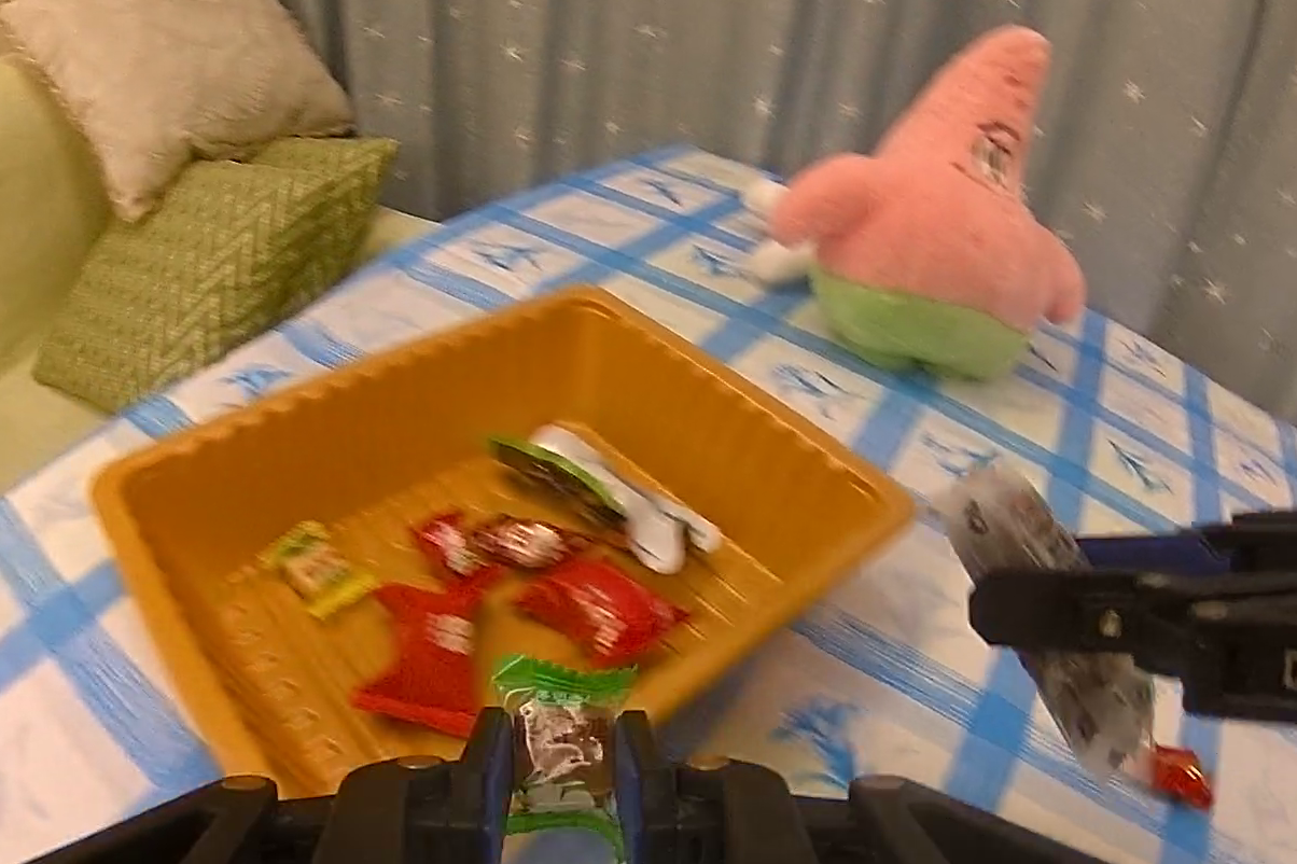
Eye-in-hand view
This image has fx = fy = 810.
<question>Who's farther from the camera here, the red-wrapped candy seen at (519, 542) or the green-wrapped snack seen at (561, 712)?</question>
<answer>red-wrapped candy</answer>
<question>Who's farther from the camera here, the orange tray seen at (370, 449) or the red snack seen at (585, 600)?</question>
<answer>orange tray</answer>
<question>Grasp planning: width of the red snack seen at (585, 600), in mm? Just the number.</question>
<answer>34</answer>
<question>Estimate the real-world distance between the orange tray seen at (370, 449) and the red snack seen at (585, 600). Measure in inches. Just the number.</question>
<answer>5</answer>
